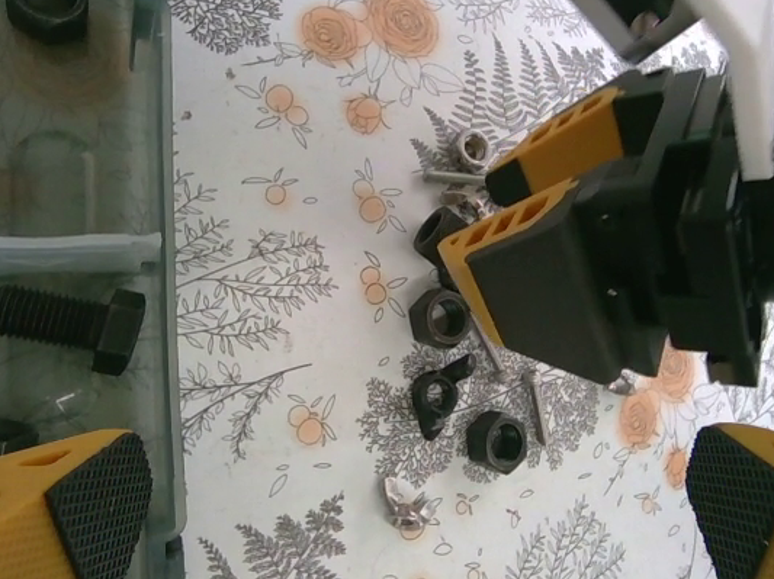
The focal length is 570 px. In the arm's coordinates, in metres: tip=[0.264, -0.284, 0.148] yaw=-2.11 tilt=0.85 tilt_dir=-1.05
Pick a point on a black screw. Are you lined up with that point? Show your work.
Black screw: at (67, 324)
Where the gripper would land, going straight down: (240, 428)
Error right in the image ≈ -0.059 m
Error up in the image ≈ 0.032 m
Image right, in the arm's axes = (cos(yaw), sin(yaw)) = (cos(-2.11), sin(-2.11)) = (-0.513, -0.858)
Image up, in the arm's axes = (-sin(yaw), cos(yaw)) = (0.858, -0.513)
Move = error right × image right + error up × image up = -0.059 × (-0.513, -0.858) + 0.032 × (0.858, -0.513) = (0.058, 0.034) m
Goal = tip + move = (0.264, -0.284) + (0.058, 0.034) = (0.322, -0.250) m
Length of the move = √(0.058² + 0.034²) = 0.067 m
Lined up (within 0.02 m)? 0.067 ≥ 0.02, so no
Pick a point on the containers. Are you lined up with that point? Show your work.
Containers: at (151, 257)
Where the gripper would land, going straight down: (240, 428)
Error right in the image ≈ -0.038 m
Error up in the image ≈ 0.050 m
Image right, in the arm's axes = (cos(yaw), sin(yaw)) = (cos(-2.11), sin(-2.11)) = (-0.513, -0.858)
Image up, in the arm's axes = (-sin(yaw), cos(yaw)) = (0.858, -0.513)
Move = error right × image right + error up × image up = -0.038 × (-0.513, -0.858) + 0.050 × (0.858, -0.513) = (0.062, 0.007) m
Goal = tip + move = (0.264, -0.284) + (0.062, 0.007) = (0.326, -0.277) m
Length of the move = √(0.062² + 0.007²) = 0.062 m
Lined up (within 0.02 m)? 0.062 ≥ 0.02, so no
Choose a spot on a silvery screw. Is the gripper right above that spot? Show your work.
Silvery screw: at (532, 405)
Where the gripper would land, going straight down: (240, 428)
Error right in the image ≈ 0.136 m
Error up in the image ≈ 0.007 m
Image right, in the arm's axes = (cos(yaw), sin(yaw)) = (cos(-2.11), sin(-2.11)) = (-0.513, -0.858)
Image up, in the arm's axes = (-sin(yaw), cos(yaw)) = (0.858, -0.513)
Move = error right × image right + error up × image up = 0.136 × (-0.513, -0.858) + 0.007 × (0.858, -0.513) = (-0.064, -0.120) m
Goal = tip + move = (0.264, -0.284) + (-0.064, -0.120) = (0.200, -0.404) m
Length of the move = √((-0.064)² + (-0.120)²) = 0.136 m
Lined up (within 0.02 m)? 0.136 ≥ 0.02, so no
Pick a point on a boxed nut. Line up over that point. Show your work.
Boxed nut: at (47, 0)
Where the gripper would land, going straight down: (240, 428)
Error right in the image ≈ -0.080 m
Error up in the image ≈ 0.144 m
Image right, in the arm's axes = (cos(yaw), sin(yaw)) = (cos(-2.11), sin(-2.11)) = (-0.513, -0.858)
Image up, in the arm's axes = (-sin(yaw), cos(yaw)) = (0.858, -0.513)
Move = error right × image right + error up × image up = -0.080 × (-0.513, -0.858) + 0.144 × (0.858, -0.513) = (0.165, -0.005) m
Goal = tip + move = (0.264, -0.284) + (0.165, -0.005) = (0.429, -0.289) m
Length of the move = √(0.165² + (-0.005)²) = 0.165 m
Lined up to begin with (within 0.02 m)? 0.165 ≥ 0.02, so no
